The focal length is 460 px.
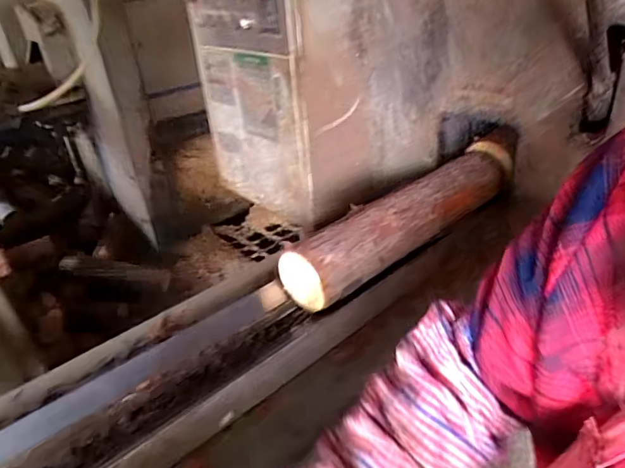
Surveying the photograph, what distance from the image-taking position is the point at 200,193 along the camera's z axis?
9.213 feet

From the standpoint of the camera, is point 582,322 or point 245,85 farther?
point 245,85

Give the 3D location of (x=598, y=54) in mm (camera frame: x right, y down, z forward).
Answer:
(407, -256, 649)

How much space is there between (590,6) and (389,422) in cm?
61.5

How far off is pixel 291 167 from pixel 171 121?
60.64 inches

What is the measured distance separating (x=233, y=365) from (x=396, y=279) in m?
0.27

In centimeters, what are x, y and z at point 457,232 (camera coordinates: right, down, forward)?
(25.1, -0.3, 78.9)

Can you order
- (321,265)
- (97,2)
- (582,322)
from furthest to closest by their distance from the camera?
(97,2) → (321,265) → (582,322)

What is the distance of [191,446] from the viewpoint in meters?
0.50

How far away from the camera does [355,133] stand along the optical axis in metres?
1.01

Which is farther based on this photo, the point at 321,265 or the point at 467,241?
the point at 467,241

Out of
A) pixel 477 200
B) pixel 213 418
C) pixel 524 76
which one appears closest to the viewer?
pixel 213 418

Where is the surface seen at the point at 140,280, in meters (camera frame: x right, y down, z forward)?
(-0.870, 0.236, 2.312)

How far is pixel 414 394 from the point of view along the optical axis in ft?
1.11

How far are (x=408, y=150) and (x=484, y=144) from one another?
0.17 m

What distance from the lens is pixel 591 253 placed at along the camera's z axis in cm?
22.7

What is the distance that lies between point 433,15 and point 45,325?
178.1 cm

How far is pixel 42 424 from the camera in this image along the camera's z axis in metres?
0.54

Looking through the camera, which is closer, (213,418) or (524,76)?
(213,418)

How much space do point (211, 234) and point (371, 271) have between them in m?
2.16

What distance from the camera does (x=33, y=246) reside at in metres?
2.09

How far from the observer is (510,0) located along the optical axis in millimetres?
732

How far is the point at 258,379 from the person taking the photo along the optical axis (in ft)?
1.84
